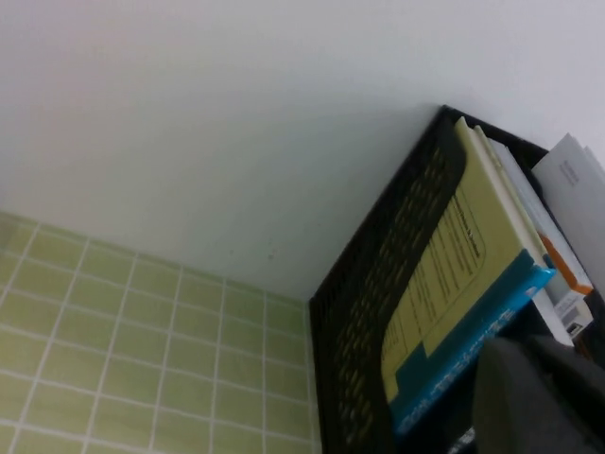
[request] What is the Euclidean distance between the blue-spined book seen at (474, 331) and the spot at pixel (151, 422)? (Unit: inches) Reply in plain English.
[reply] The spot at pixel (151, 422) lies at a distance from the blue-spined book seen at (474, 331) of about 10.8 in.
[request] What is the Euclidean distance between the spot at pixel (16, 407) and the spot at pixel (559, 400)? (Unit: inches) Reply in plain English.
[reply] The spot at pixel (559, 400) lies at a distance from the spot at pixel (16, 407) of about 17.8 in.
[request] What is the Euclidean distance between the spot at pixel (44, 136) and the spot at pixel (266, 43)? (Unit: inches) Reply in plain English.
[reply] The spot at pixel (266, 43) lies at a distance from the spot at pixel (44, 136) of about 8.8 in.
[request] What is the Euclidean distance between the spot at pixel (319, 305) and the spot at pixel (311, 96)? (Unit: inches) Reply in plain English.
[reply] The spot at pixel (311, 96) lies at a distance from the spot at pixel (319, 305) of about 9.8 in.
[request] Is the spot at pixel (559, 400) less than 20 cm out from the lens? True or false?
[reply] true
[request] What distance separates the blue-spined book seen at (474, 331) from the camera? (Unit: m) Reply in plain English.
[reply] The z-distance from the camera to the blue-spined book seen at (474, 331) is 0.391 m.
